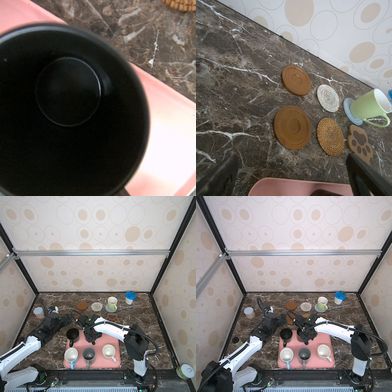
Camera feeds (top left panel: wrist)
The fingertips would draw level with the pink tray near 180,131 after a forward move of 8.0 centimeters.
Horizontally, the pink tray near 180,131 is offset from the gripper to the right.
